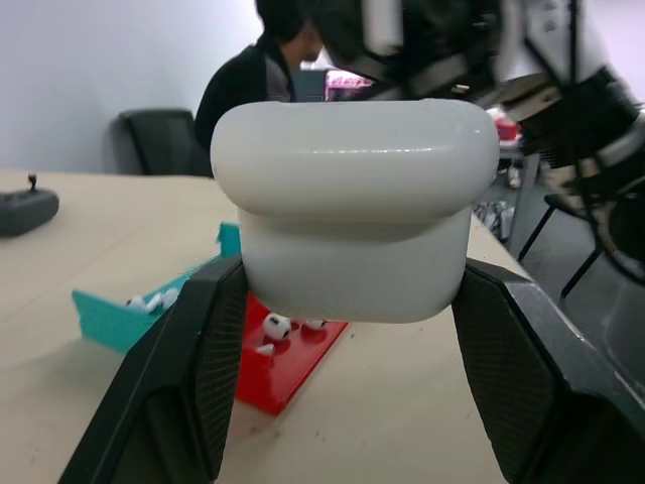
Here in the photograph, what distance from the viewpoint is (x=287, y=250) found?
8.5cm

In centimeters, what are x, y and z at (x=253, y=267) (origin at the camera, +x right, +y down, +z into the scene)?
(-1.5, 0.5, 9.0)

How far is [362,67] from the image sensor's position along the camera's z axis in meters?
0.153

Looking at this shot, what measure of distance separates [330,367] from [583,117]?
21.7cm

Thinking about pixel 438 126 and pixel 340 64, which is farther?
pixel 340 64

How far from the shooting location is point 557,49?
21.1 cm

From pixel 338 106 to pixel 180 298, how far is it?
0.048 meters

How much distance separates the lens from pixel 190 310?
70mm

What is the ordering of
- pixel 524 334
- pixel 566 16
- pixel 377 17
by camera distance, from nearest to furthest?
pixel 524 334 < pixel 377 17 < pixel 566 16

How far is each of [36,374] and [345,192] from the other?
0.773ft

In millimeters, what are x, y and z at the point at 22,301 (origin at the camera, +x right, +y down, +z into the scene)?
(-223, 43, 294)

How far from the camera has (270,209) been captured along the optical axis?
7.7 cm

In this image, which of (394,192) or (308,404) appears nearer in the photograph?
(394,192)

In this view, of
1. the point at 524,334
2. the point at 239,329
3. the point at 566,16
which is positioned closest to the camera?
the point at 524,334

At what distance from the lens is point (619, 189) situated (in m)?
0.259

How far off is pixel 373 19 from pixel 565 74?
14.3 centimetres

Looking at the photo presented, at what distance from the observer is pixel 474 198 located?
0.074m

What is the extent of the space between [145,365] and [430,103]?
0.228 feet

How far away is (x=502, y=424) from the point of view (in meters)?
0.069

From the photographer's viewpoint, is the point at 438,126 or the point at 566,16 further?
the point at 566,16

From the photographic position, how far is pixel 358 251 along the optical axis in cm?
8.3

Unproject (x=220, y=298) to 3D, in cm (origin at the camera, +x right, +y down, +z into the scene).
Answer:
(-1.9, 1.0, 7.4)
